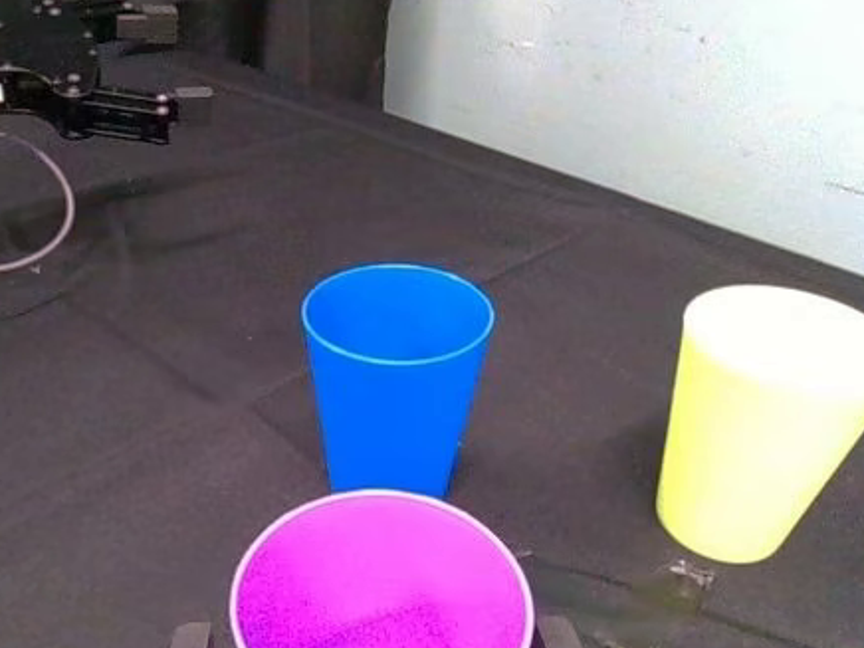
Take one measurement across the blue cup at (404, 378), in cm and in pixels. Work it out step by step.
Real size ≈ 5.5 cm
Edges: (309, 373), (477, 383)
Size in pixels = √((477 - 309)² + (383 - 373)²) = 168 px
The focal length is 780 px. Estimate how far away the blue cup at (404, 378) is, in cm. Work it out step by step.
Depth = focal length × real size / size in pixels = 780 × 5.5 / 168 = 25.5 cm
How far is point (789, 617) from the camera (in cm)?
25.8
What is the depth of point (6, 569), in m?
0.279
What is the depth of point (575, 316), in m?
0.412
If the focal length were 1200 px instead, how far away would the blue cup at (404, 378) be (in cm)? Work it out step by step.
Depth = focal length × real size / size in pixels = 1200 × 5.5 / 168 = 39.3 cm
